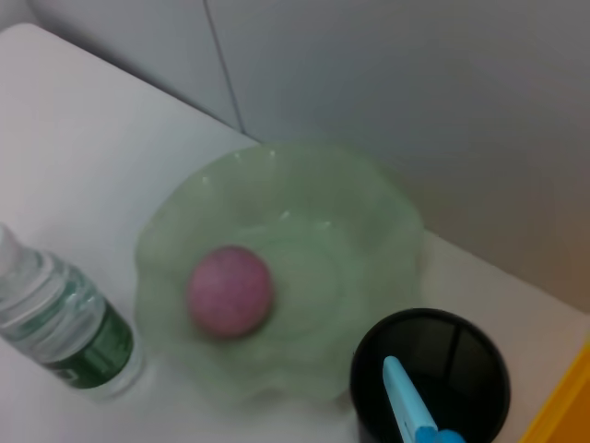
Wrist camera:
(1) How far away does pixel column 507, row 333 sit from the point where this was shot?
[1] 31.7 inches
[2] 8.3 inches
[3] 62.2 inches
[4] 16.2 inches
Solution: 4
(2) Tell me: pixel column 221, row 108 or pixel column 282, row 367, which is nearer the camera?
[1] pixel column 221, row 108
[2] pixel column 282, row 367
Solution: 2
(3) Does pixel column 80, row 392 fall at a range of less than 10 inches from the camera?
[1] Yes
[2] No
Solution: 2
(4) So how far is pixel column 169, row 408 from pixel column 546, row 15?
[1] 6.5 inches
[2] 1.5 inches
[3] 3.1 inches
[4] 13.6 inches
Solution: 4
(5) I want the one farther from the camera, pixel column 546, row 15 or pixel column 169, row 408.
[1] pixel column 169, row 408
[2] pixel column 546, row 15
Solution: 1
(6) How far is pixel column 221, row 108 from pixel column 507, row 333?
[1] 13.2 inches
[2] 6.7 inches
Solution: 1
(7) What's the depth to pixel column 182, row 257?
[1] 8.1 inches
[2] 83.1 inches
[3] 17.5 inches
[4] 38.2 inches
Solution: 3
